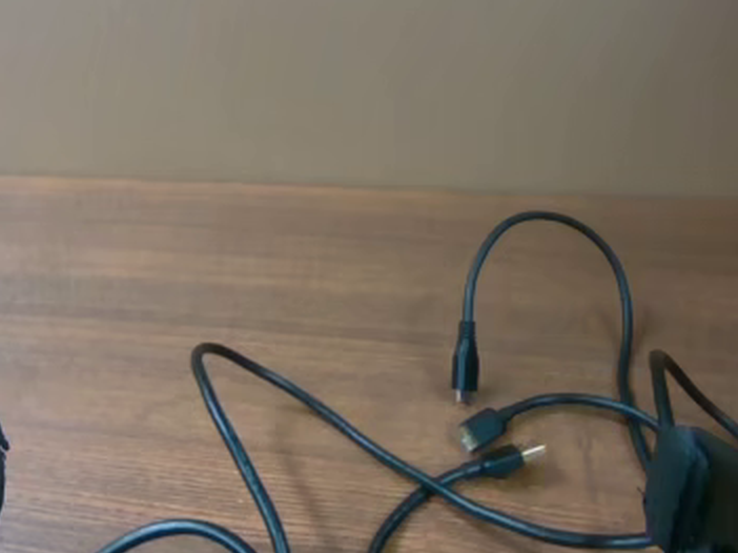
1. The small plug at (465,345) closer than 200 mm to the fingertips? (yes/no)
No.
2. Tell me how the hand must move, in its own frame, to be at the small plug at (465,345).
Right by 70 mm / down by 157 mm / forward by 242 mm.
